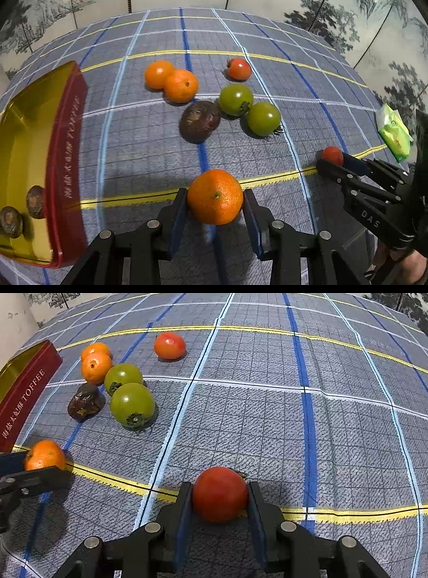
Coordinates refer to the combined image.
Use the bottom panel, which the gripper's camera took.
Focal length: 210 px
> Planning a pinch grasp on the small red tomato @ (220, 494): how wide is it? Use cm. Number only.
3.0
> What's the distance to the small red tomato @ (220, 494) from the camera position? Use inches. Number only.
4.0
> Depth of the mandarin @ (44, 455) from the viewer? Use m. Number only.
0.119
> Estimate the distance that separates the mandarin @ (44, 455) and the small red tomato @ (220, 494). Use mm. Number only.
139
